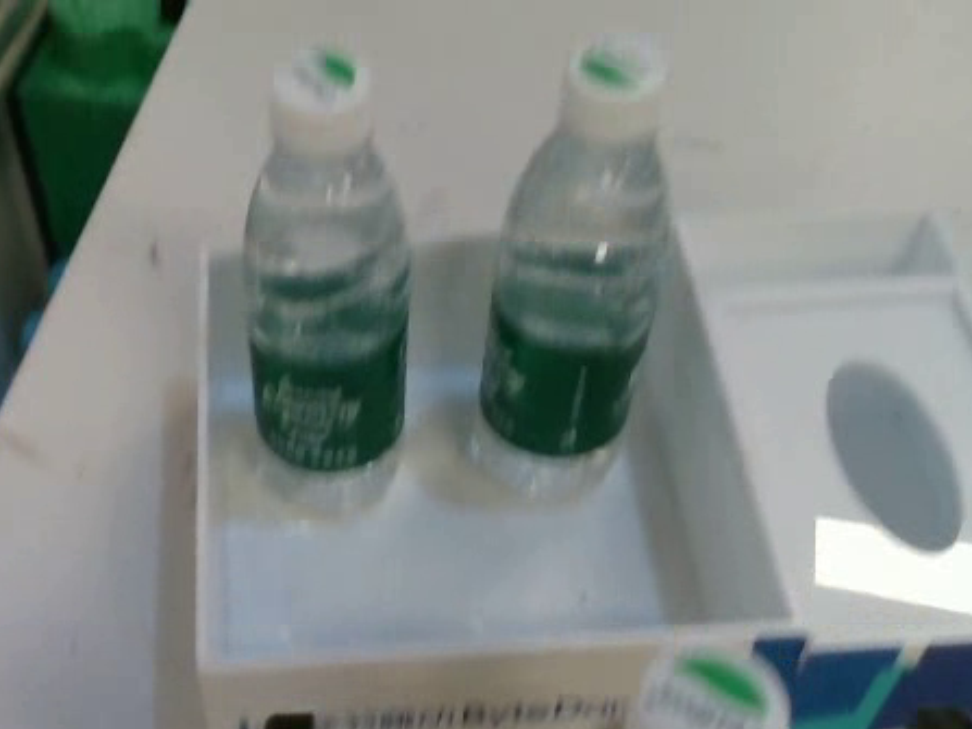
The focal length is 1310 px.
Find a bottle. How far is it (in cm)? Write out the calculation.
Position in the image: (325, 225)
Endpoints: (246, 280), (407, 280)
Apparent span = 407 - 246 = 161 px
True span ≈ 5.6 cm
Distance from the camera = focal length * true span / apparent span = 1310 * 5.6 / 161 = 45.6 cm
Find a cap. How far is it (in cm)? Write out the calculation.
Position in the image: (614, 79)
Endpoints: (564, 88), (662, 88)
Apparent span = 662 - 564 = 98 px
True span ≈ 3.0 cm
Distance from the camera = focal length * true span / apparent span = 1310 * 3.0 / 98 = 40.1 cm
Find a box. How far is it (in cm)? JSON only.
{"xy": [827, 499], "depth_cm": 45.4}
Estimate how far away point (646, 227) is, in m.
0.444
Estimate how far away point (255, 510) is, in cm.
54.8
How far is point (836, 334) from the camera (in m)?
0.500
